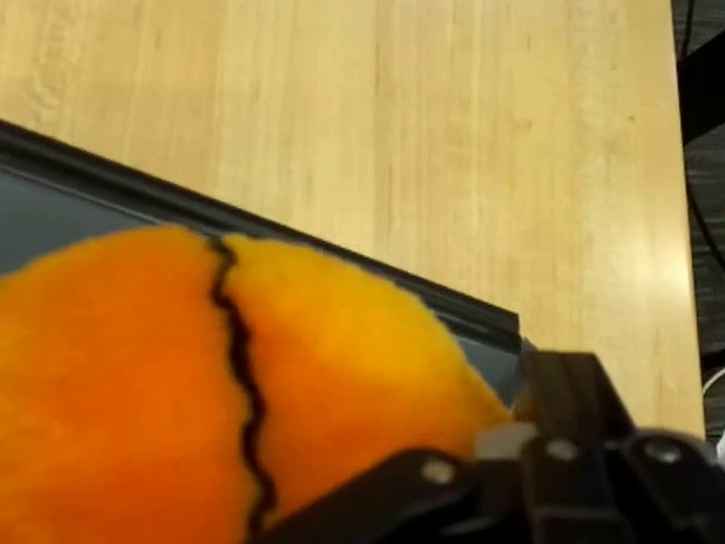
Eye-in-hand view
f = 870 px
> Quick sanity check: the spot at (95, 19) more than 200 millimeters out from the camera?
Yes
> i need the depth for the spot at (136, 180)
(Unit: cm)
About 24.6 centimeters
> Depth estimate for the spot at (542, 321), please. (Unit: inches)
About 11.5 inches
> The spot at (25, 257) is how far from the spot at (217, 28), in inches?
About 3.8 inches
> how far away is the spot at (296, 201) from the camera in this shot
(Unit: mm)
About 273 millimeters
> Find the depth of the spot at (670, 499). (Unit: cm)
About 11.1 centimeters
